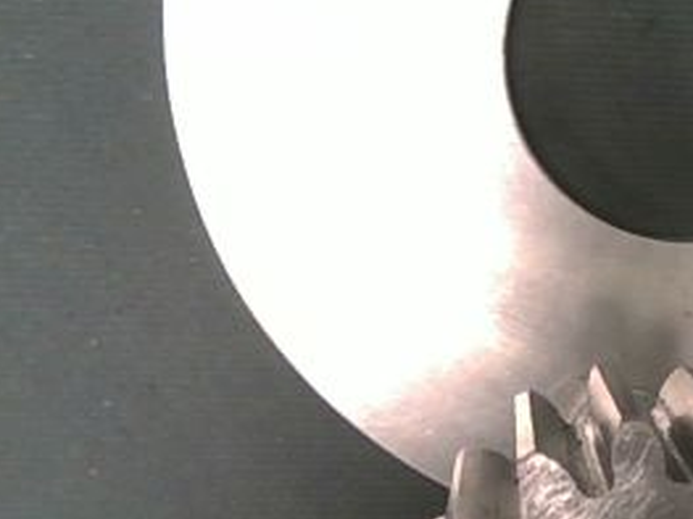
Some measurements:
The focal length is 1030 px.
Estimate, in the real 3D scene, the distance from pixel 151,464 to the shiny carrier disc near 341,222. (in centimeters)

4.6 centimeters.

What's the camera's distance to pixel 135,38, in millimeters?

146 millimeters.

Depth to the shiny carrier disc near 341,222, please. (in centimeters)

14.1 centimeters.

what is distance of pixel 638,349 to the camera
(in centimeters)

14.0 centimeters.

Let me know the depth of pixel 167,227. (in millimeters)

149 millimeters.

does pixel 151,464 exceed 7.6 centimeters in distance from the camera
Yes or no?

Yes.

